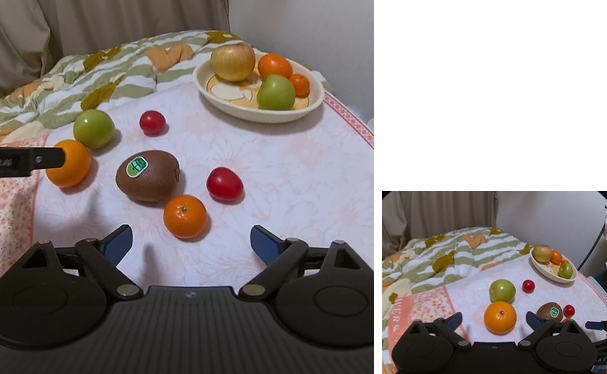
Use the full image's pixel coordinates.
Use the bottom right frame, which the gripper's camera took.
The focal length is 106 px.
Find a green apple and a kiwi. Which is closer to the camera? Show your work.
Green apple: at (502, 290), depth: about 20.3 cm
Kiwi: at (550, 311), depth: about 18.2 cm
Compare the depths: 18.2 < 20.3
Closer to the camera: kiwi
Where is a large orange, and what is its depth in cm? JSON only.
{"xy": [500, 317], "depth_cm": 16.5}
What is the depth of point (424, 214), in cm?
73.6
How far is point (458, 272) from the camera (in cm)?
49.7
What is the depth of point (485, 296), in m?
0.242
